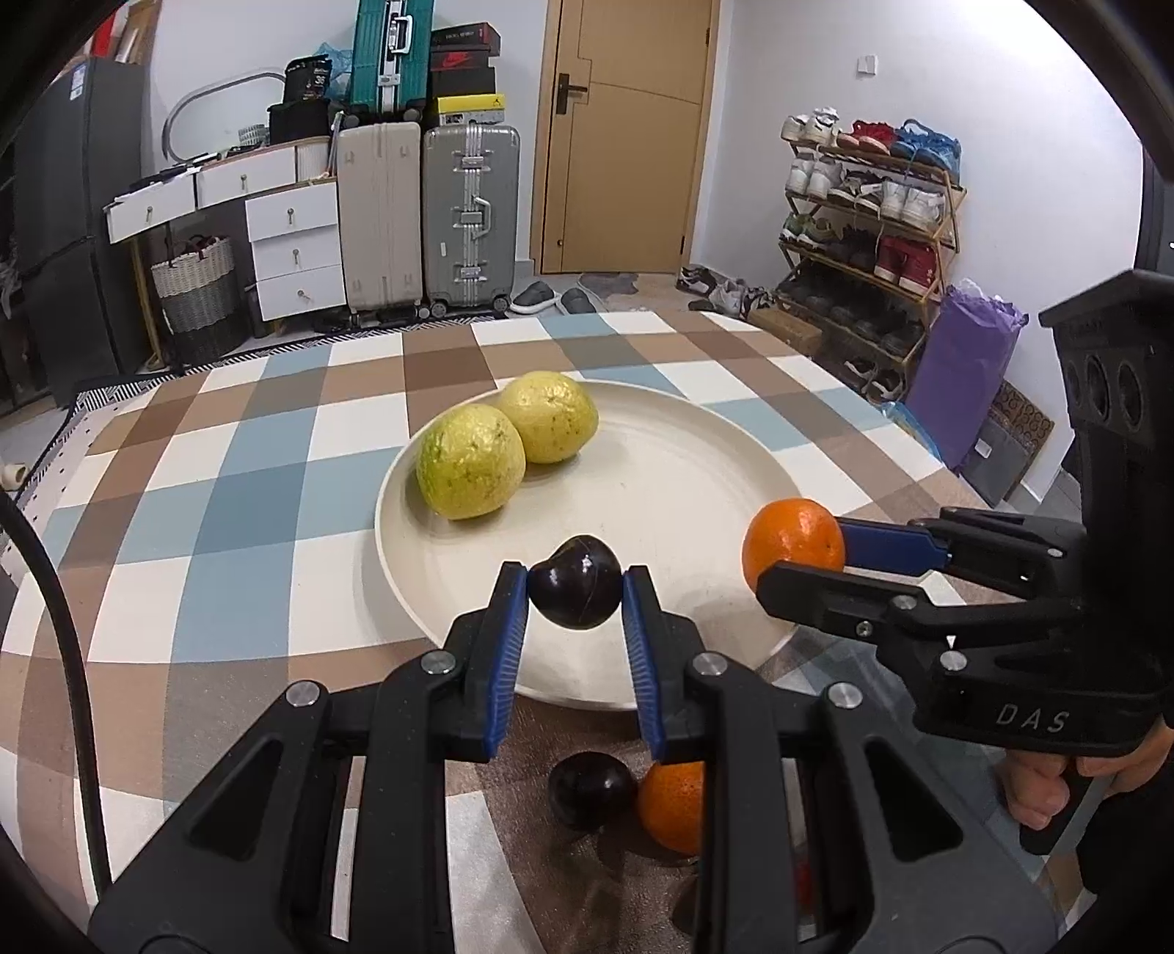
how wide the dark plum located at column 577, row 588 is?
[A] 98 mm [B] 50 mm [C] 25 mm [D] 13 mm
[C] 25 mm
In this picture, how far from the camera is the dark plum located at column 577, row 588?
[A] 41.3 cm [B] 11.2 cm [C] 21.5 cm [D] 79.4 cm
[B] 11.2 cm
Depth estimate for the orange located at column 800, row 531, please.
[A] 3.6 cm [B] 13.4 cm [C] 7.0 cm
[B] 13.4 cm
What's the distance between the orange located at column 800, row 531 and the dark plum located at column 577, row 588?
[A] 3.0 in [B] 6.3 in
[A] 3.0 in
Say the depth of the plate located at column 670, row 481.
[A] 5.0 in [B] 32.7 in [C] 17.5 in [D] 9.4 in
[D] 9.4 in
